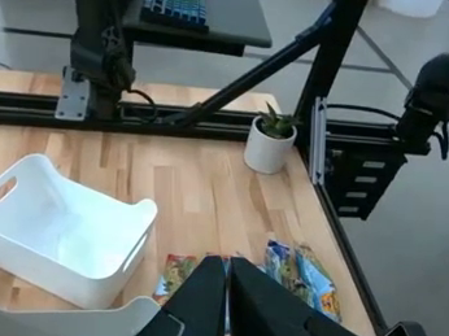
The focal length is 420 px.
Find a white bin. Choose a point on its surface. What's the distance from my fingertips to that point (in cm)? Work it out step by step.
Where the fingertips would meet: pixel (226, 274), depth ≈ 11.0 cm
White bin: pixel (61, 235), depth ≈ 54.1 cm
Forward = object depth − fingertip depth = 54.1 − 11.0 = 43.1 cm
Right of the fingertips ≈ -17.3 cm
Down from the fingertips ≈ 2.5 cm
Distance = √(forward² + right² + down²) = √(43.1² + (-17.3)² + 2.5²) = 46.5 cm
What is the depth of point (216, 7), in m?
1.039
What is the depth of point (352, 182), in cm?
86.1
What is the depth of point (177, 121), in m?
0.743
